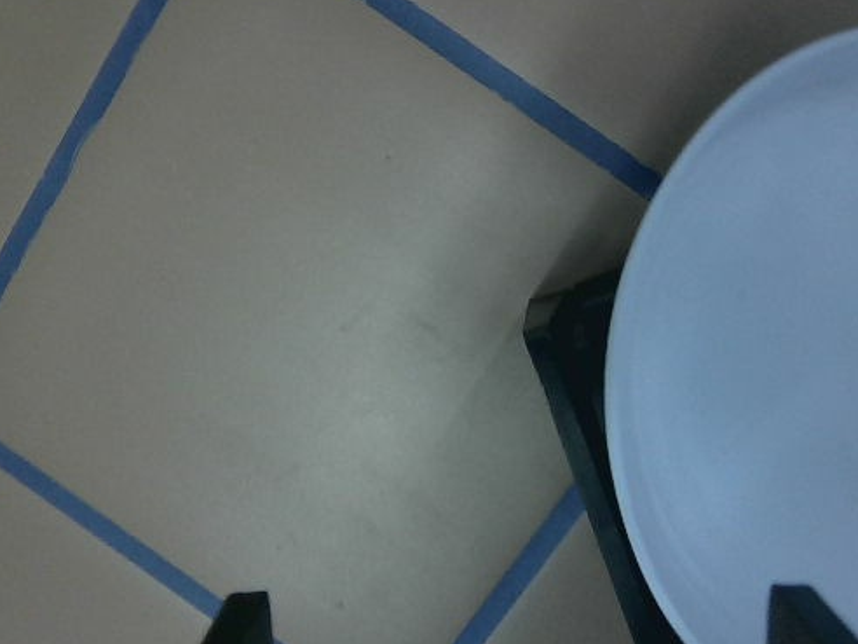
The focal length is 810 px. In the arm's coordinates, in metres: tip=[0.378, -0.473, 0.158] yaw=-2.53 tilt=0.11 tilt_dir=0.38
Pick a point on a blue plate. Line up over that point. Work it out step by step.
Blue plate: pixel (830, 365)
Where the gripper would land: (528, 427)
Gap right in the picture ≈ 0.104 m
Gap up in the picture ≈ 0.028 m
Picture right, in the arm's axes = (cos(yaw), sin(yaw)) = (cos(-2.53), sin(-2.53)) = (-0.819, -0.574)
Picture up, in the arm's axes = (-sin(yaw), cos(yaw)) = (0.574, -0.819)
Move = gap right × picture right + gap up × picture up = 0.104 × (-0.819, -0.574) + 0.028 × (0.574, -0.819) = (-0.069, -0.083) m
Target = tip + move = (0.378, -0.473) + (-0.069, -0.083) = (0.309, -0.556) m
Distance to move = √((-0.069)² + (-0.083)²) = 0.108 m
Lined up to begin with (within 0.02 m)? 0.108 ≥ 0.02, so no
